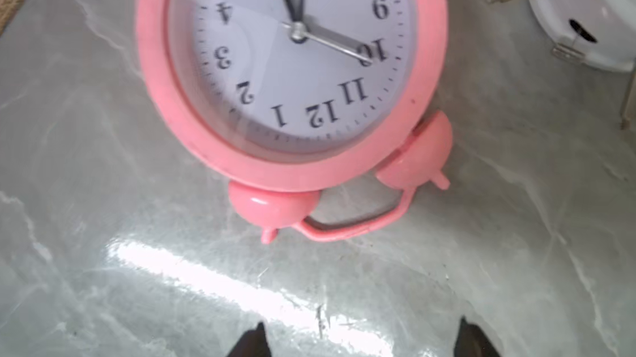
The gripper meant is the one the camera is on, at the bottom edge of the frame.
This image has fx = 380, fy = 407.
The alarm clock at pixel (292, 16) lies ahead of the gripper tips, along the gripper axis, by seventy-six millimetres.
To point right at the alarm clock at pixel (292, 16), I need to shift twenty-two millimetres left and sixty-two millimetres up.
